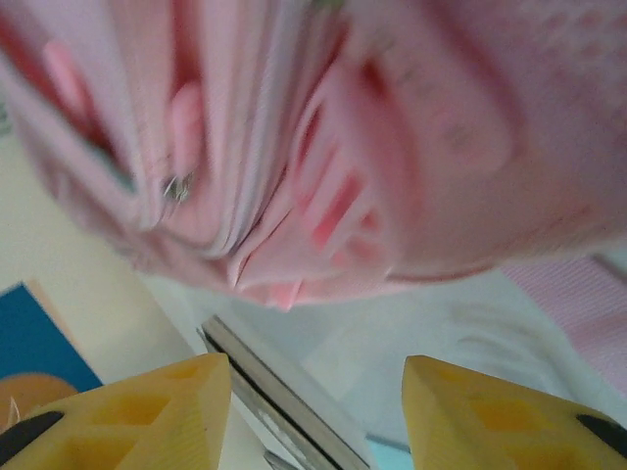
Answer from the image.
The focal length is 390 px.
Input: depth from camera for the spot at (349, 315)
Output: around 21.0cm
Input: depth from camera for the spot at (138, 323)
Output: around 65.1cm
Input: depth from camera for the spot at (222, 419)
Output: around 8.9cm
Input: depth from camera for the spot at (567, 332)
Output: around 12.0cm
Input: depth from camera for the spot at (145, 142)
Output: around 11.4cm
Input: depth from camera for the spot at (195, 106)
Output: around 10.6cm
